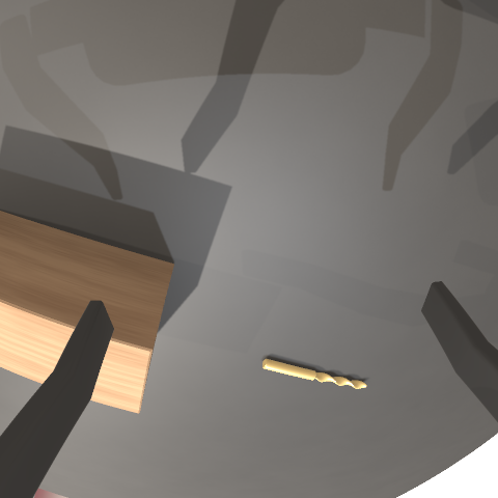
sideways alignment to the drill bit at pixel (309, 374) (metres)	0.028 to the right
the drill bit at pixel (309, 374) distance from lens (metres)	0.171
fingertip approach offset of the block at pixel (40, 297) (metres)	0.006
